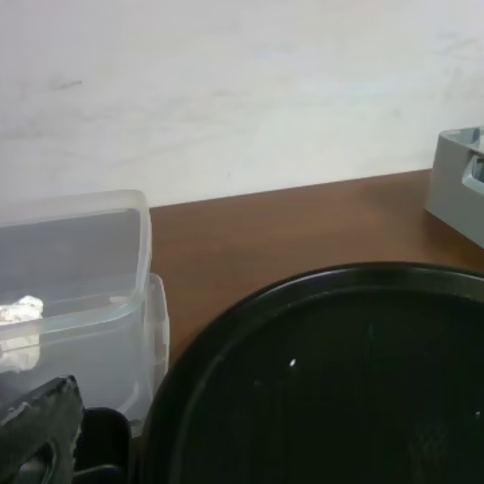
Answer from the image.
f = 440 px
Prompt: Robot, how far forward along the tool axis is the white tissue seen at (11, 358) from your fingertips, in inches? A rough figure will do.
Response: 4

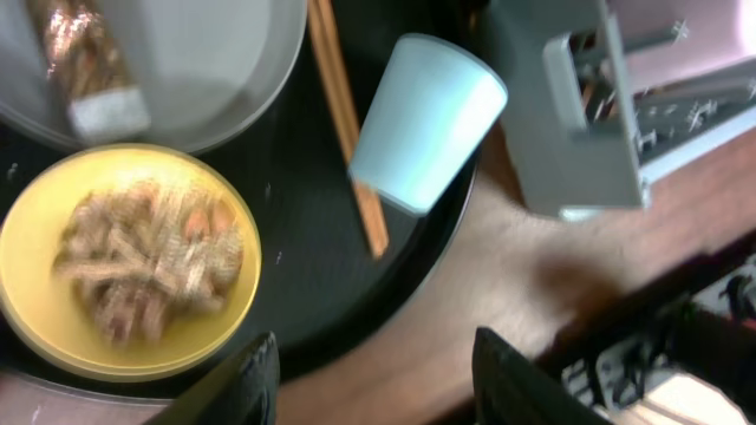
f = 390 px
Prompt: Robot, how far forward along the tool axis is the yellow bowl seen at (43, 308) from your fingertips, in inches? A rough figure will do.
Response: 3

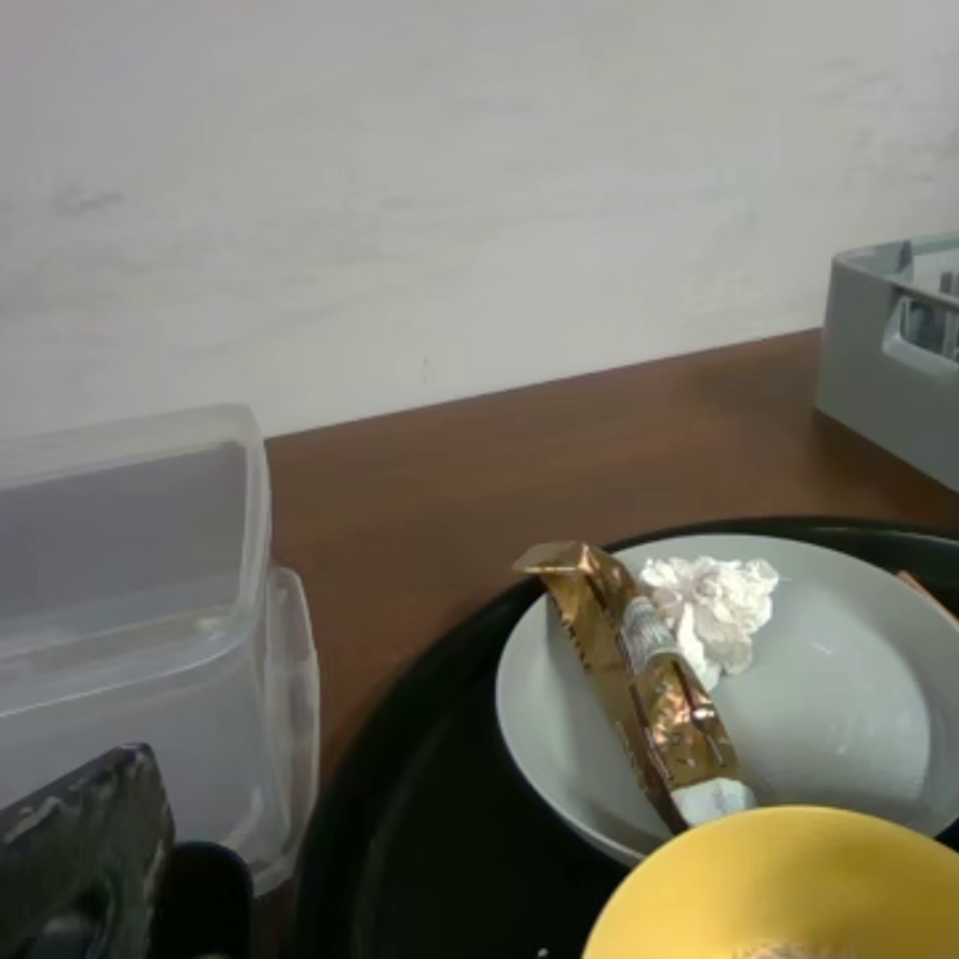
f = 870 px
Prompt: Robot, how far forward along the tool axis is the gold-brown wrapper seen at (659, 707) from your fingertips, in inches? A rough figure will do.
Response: 7

